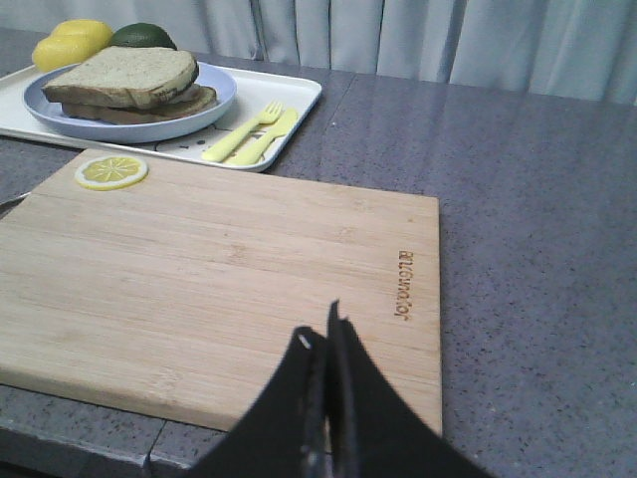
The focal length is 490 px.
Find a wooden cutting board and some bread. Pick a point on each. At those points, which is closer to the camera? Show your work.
Wooden cutting board: at (155, 296), depth ≈ 31.0 cm
Bread: at (122, 77), depth ≈ 51.2 cm
Comparison: 31.0 < 51.2
Answer: wooden cutting board
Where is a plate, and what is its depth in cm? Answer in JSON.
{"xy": [45, 112], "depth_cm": 53.5}
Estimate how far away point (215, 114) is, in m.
0.529
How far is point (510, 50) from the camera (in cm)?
69.2
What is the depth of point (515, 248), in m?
0.402
